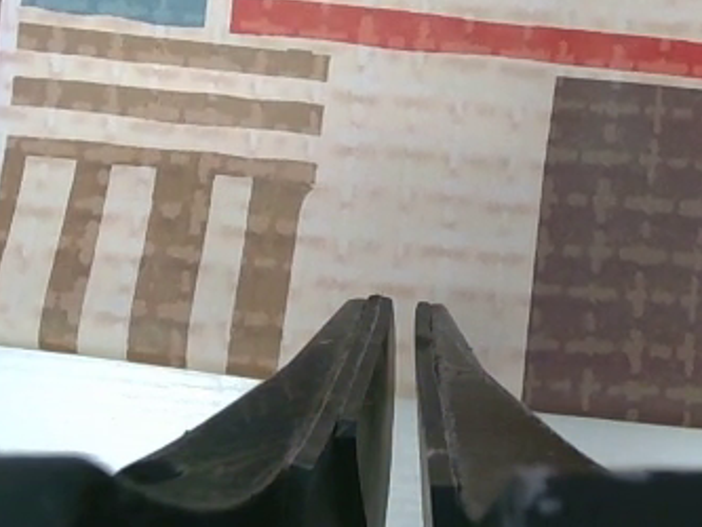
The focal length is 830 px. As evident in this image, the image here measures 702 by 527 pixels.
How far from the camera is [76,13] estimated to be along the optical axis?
205 millimetres

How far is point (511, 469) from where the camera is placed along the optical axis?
77 millimetres

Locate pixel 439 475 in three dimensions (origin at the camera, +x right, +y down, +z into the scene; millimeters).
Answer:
(8, 19, 74)

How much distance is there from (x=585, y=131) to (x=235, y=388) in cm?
10.9

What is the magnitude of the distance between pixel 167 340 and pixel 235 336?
17 mm

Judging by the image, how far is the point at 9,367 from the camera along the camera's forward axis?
214 mm

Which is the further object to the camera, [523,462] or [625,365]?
[625,365]

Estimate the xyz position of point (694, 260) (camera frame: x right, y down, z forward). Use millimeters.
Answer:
(86, 0, 204)

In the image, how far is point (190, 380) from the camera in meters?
0.212

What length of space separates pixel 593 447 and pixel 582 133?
79 mm

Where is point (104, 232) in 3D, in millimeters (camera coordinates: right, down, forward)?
(-62, -7, 210)

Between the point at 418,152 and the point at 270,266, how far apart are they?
4.6cm

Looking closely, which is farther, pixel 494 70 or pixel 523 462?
pixel 494 70

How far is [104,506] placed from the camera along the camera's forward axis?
0.039 metres

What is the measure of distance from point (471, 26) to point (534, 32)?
0.016 meters

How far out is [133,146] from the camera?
0.208 metres

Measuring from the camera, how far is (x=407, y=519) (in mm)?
216

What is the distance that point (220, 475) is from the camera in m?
0.075

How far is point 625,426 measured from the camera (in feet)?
0.676

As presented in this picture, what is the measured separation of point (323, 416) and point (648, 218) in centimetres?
13.7

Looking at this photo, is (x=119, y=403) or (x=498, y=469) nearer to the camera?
(x=498, y=469)
